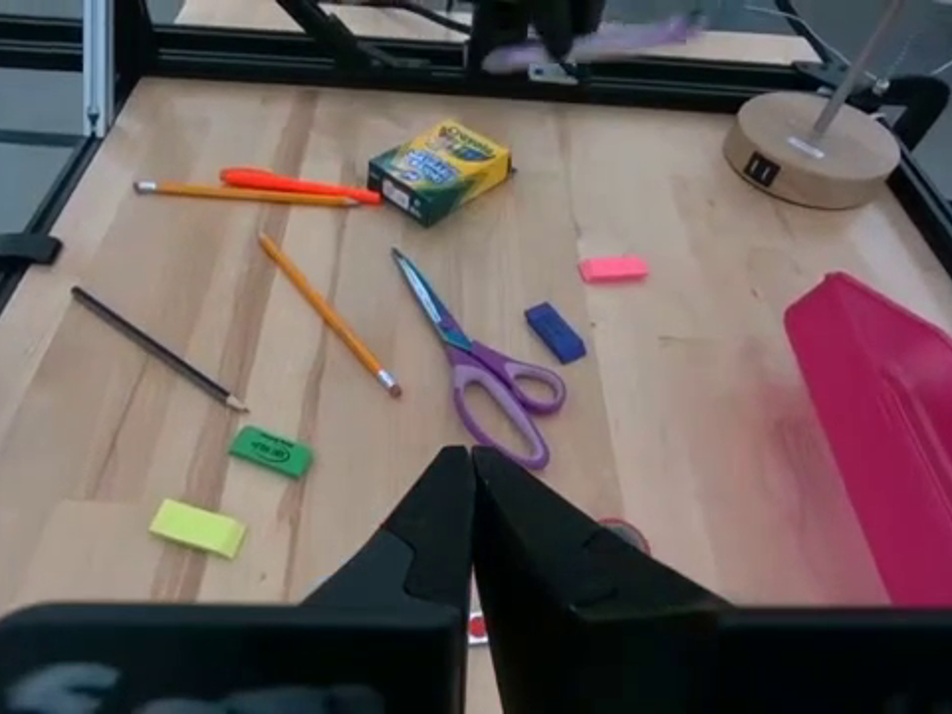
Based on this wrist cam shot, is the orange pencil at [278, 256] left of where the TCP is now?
yes

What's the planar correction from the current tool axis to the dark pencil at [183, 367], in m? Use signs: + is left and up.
[0.154, -0.095]

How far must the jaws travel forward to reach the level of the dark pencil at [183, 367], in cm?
29.4

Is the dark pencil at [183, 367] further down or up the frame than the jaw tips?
up

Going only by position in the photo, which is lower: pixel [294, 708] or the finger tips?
pixel [294, 708]

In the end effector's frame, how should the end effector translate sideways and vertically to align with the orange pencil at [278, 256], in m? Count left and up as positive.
[0.105, -0.041]

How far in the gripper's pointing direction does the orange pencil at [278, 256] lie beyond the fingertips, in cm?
38.6

